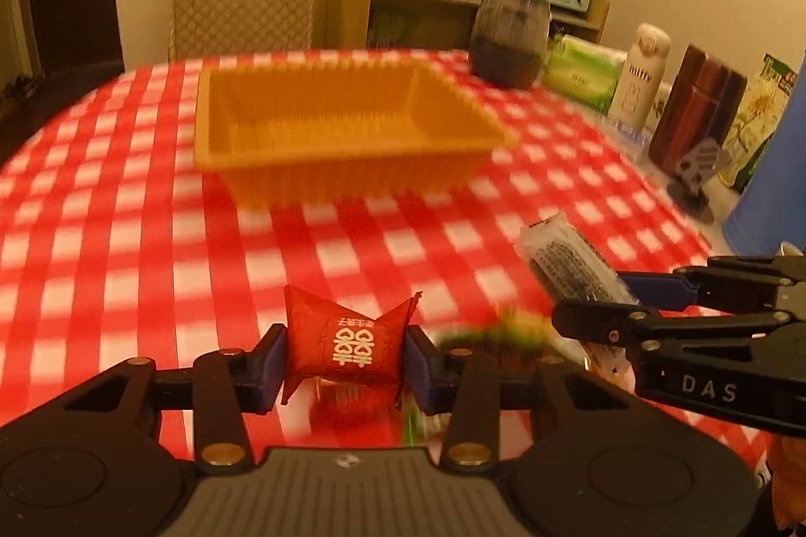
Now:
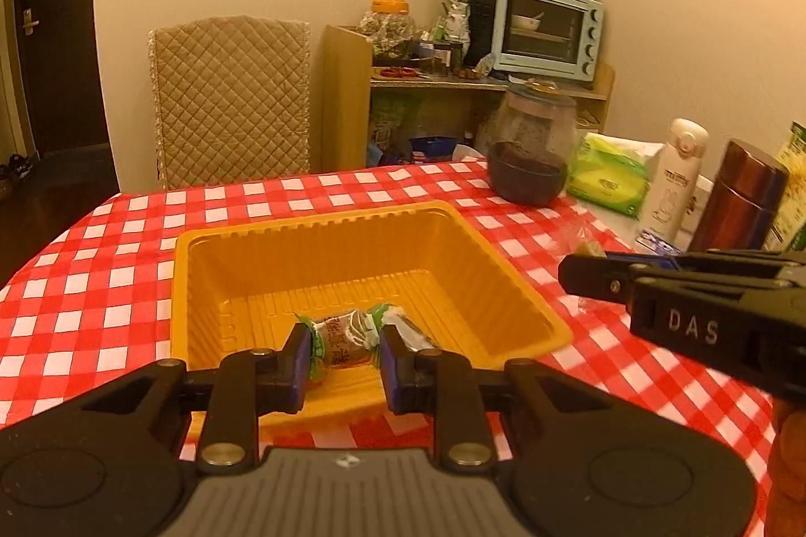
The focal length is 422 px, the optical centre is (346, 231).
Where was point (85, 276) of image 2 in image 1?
[114, 118]
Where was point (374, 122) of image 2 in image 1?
[374, 31]
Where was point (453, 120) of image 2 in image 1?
[449, 37]
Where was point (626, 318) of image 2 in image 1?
[583, 172]
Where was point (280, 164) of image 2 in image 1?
hidden
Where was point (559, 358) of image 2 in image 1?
[517, 185]
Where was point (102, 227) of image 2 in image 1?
[128, 88]
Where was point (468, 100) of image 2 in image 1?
[465, 21]
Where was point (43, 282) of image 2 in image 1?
[75, 125]
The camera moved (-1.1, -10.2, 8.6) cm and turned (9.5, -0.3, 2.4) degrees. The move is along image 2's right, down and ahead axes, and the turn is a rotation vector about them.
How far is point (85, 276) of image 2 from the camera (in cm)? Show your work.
Same point in image 1: (114, 118)
Lens distortion: too large to triangulate
Depth ≈ 39.5 cm
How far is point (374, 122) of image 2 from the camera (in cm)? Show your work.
Same point in image 1: (374, 31)
Lens distortion: too large to triangulate
Depth ≈ 140.1 cm
